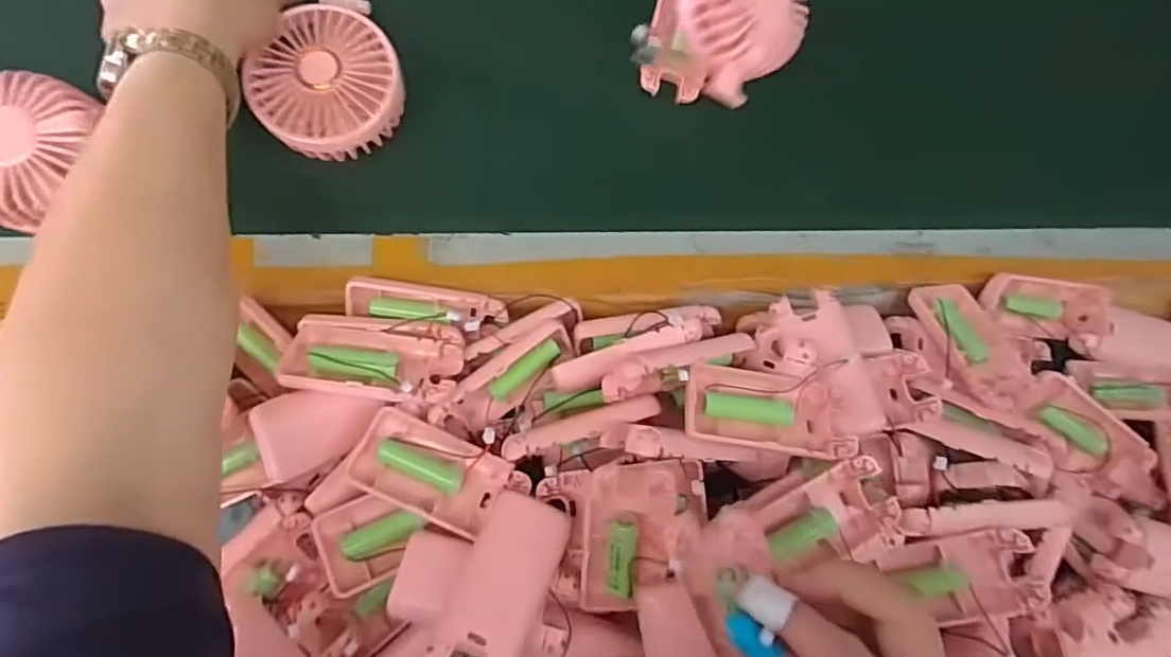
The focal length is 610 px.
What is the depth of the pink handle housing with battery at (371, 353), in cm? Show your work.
Edge pixels: (284, 352), (464, 366)
True size ~ 10.3 cm
Size in the image = sqrt((464 - 284)**2 + (366 - 352)**2) = 181 px
Distance from the camera = focal length * true size / size in the image = 610 * 10.3 / 181 = 34.7 cm
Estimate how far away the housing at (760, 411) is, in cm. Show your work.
Edge pixels: (684, 410), (858, 437)
True size ~ 9.9 cm
Size in the image = sqrt((858 - 684)**2 + (437 - 410)**2) = 176 px
Distance from the camera = focal length * true size / size in the image = 610 * 9.9 / 176 = 34.3 cm
